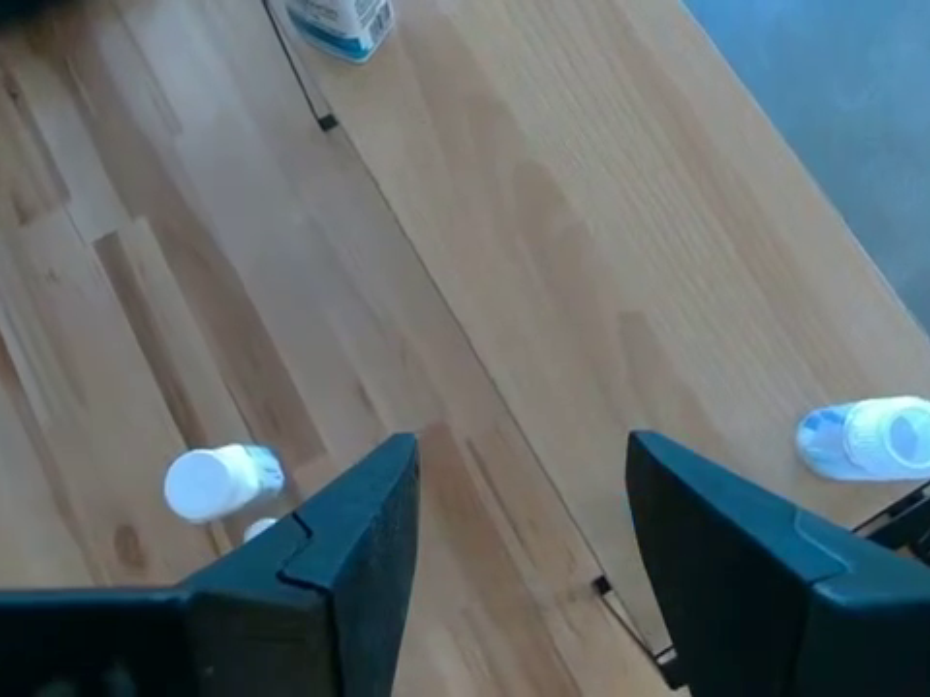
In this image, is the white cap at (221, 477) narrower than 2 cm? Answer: no
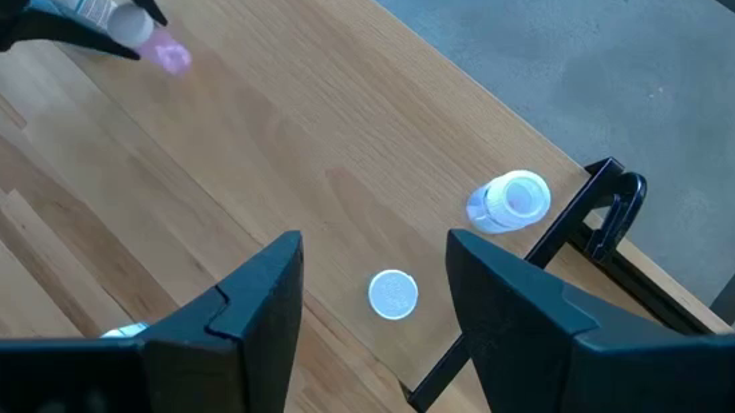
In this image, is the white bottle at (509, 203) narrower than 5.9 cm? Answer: yes
